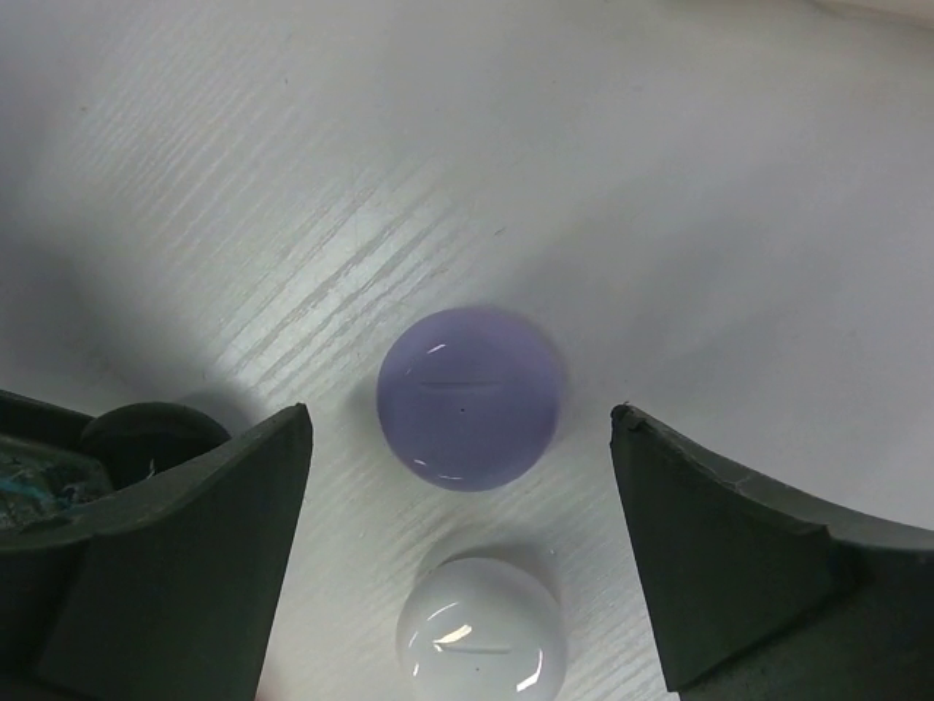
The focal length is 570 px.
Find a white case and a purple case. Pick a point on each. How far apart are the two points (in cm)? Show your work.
White case: at (482, 650), depth: about 15.5 cm
Purple case: at (470, 395), depth: about 14.4 cm
Offset across the image: about 7.1 cm
Depth offset = 15.5 - 14.4 = 1.1 cm
Total distance = sqrt(offset across the image^2 + depth offset^2) = sqrt(7.1^2 + 1.1^2) = 7.2 cm
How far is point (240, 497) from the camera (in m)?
0.102
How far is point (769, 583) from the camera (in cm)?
7.3
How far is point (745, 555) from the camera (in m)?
0.079
